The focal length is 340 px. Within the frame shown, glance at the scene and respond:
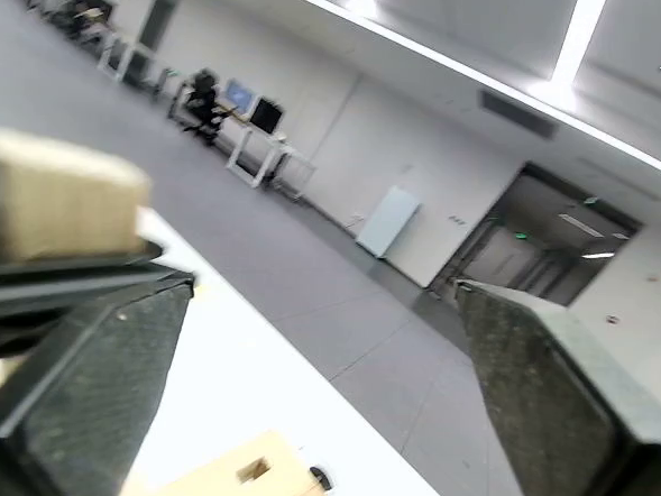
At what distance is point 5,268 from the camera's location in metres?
0.087

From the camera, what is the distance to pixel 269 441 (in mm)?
309

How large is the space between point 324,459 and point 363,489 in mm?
49

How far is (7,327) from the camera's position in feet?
0.288

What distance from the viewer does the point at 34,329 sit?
92 mm

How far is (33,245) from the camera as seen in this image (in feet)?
0.310

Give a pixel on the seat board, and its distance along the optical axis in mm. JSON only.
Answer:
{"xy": [249, 472], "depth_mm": 267}

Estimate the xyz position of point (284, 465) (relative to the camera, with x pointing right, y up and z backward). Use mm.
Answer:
(-41, -193, -291)

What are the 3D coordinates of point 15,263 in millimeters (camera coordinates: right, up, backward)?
(-86, -4, -91)

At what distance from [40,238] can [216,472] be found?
23.4 centimetres

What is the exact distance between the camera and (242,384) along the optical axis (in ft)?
1.248

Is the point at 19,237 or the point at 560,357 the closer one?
the point at 560,357

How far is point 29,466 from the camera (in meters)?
0.044

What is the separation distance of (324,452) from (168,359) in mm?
338

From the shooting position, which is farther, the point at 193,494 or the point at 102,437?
the point at 193,494

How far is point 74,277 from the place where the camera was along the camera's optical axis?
0.327 feet

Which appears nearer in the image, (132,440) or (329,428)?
(132,440)

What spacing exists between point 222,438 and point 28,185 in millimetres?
283
